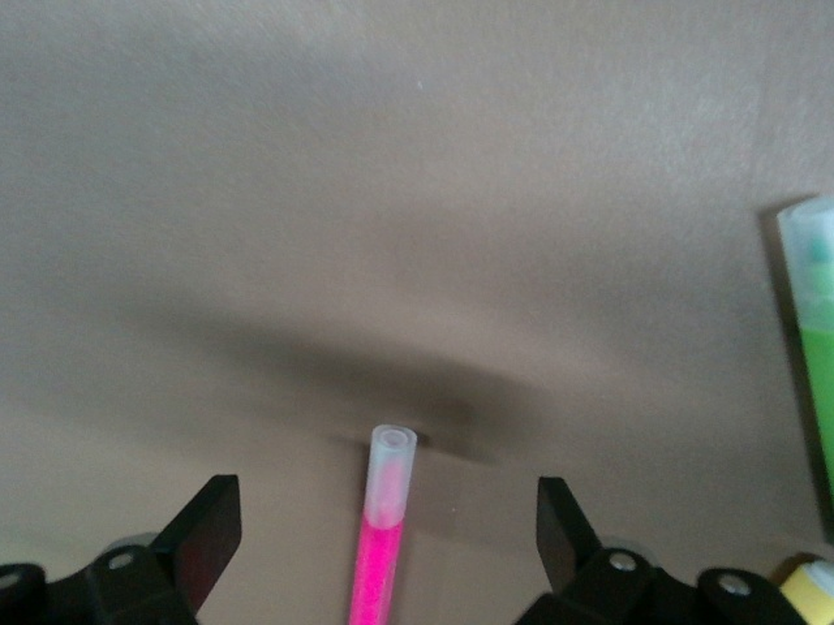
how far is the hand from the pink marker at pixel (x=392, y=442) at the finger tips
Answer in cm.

2.3

